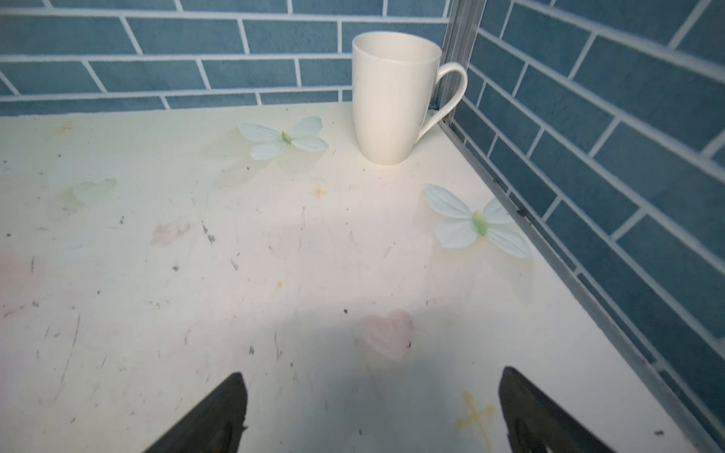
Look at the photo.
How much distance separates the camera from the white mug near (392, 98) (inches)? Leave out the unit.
9.7
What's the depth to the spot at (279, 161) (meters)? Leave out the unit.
0.295
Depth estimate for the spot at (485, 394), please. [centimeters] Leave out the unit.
16.1
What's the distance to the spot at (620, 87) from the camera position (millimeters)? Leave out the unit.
219
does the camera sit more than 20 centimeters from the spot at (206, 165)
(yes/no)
yes
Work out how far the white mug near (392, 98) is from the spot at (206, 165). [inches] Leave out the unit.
8.3
